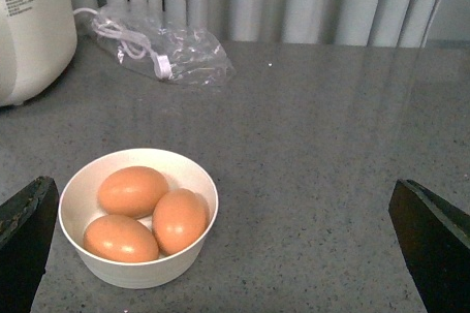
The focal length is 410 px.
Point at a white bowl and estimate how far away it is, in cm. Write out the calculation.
Position in the image: (81, 209)
Opposite edges: (69, 181), (201, 247)
Size in the image = √((201 − 69)² + (247 − 181)²) = 148 px
Actual size ≈ 11.7 cm
Distance = focal length × actual size ÷ size in the image = 410 × 11.7 ÷ 148 = 32.4 cm
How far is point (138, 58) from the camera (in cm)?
61.6
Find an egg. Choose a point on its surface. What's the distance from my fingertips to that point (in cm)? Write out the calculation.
Where the fingertips would meet: pixel (215, 190), depth ≈ 10.0 cm
Egg: pixel (131, 191), depth ≈ 32.9 cm
Forward = object depth − fingertip depth = 32.9 − 10.0 = 22.9 cm
Right of the fingertips ≈ -4.9 cm
Down from the fingertips ≈ 5.2 cm
Distance = √(forward² + right² + down²) = √(22.9² + (-4.9)² + 5.2²) = 24.0 cm
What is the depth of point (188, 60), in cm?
58.0
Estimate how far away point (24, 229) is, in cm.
8.3
